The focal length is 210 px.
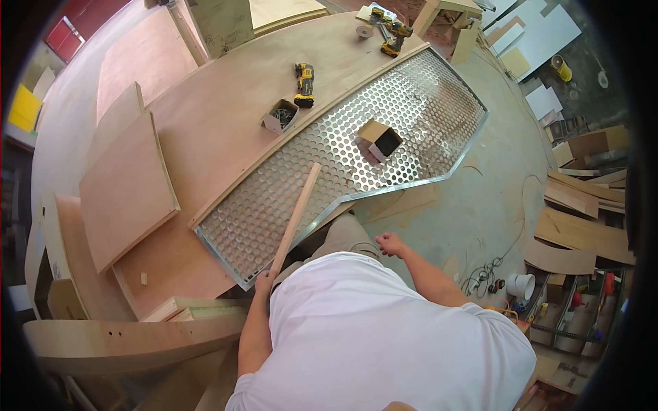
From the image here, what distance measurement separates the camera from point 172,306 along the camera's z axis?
0.508 m

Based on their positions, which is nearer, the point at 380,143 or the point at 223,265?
the point at 223,265

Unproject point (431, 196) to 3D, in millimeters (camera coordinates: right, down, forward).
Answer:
(894, -53, 1529)

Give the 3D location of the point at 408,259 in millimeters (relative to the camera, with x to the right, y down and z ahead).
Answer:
(259, 163, 561)

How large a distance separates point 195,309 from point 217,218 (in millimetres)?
385

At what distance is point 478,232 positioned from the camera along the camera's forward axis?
5.170ft

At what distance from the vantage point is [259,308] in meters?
0.533

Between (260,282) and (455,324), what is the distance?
0.622 meters

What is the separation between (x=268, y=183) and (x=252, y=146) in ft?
0.575

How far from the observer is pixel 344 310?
282mm

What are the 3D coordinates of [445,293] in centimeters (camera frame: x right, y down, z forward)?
(26.7, 19.4, 36.1)

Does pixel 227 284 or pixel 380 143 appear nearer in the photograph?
pixel 227 284

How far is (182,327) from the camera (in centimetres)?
41.9

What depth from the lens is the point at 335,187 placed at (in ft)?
2.854

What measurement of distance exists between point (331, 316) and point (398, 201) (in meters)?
1.324

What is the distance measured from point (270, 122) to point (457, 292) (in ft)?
2.731

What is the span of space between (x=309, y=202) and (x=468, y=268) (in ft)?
5.543

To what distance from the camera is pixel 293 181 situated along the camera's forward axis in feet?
2.794

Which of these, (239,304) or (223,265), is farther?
(239,304)

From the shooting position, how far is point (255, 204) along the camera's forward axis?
832 mm

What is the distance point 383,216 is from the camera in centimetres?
146.8
